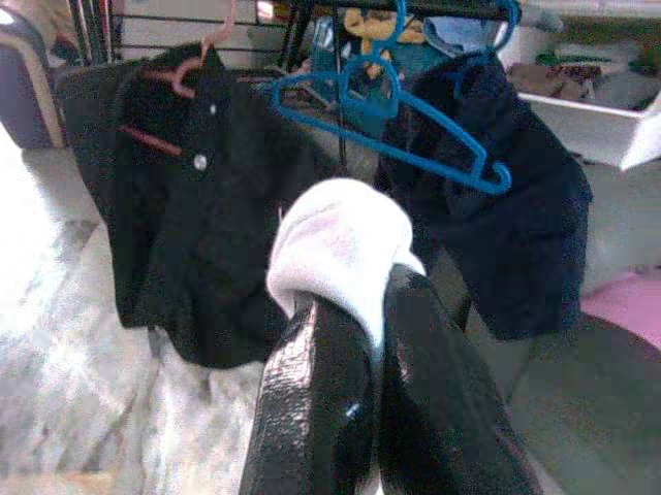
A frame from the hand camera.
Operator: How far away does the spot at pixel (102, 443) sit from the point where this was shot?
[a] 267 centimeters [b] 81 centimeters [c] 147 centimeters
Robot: b
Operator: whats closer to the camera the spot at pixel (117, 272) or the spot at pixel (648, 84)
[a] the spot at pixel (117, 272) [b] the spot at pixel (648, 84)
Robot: a
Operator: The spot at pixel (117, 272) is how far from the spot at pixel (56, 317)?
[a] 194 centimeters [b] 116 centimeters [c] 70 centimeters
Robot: c
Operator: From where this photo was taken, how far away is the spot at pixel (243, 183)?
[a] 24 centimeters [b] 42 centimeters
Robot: b
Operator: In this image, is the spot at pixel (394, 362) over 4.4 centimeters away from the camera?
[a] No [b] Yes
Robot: b
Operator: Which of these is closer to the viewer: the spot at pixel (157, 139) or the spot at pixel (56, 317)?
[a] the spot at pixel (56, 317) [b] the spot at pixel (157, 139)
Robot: b
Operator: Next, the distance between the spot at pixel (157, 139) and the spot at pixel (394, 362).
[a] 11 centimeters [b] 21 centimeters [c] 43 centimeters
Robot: c
